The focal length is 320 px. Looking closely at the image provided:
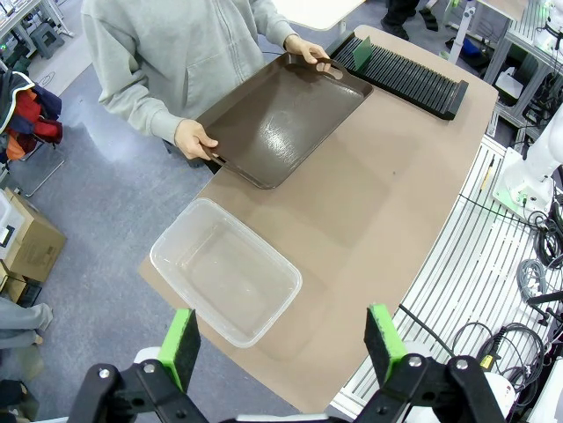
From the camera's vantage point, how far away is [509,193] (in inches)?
34.73

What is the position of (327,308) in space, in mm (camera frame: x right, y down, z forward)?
(107, 215, 713)

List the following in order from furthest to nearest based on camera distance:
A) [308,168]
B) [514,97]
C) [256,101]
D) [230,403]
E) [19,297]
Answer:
[514,97] > [19,297] > [230,403] > [308,168] > [256,101]

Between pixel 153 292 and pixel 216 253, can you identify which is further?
pixel 153 292

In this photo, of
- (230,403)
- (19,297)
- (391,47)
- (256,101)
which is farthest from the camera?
(19,297)

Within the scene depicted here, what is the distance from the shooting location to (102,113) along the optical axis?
2233mm

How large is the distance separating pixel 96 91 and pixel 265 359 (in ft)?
9.030

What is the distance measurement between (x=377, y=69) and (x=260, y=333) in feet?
2.873

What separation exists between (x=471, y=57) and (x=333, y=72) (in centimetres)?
209.3

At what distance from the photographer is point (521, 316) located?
0.754 meters

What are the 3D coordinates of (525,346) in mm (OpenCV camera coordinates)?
(754, 403, 715)

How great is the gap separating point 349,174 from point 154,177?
1487 mm

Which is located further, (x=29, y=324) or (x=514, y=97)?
(x=514, y=97)

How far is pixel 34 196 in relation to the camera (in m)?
2.011

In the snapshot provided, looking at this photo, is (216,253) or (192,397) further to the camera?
(192,397)

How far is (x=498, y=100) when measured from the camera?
69.80 inches

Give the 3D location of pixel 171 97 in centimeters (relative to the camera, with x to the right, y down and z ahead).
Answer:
(-29.6, -31.7, 77.6)

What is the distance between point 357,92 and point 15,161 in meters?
3.102

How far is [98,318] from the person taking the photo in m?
1.596

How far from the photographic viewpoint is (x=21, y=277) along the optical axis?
156.4 centimetres

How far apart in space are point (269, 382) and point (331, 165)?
0.576 metres

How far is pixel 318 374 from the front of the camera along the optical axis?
659mm

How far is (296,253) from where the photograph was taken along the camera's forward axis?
76.9cm
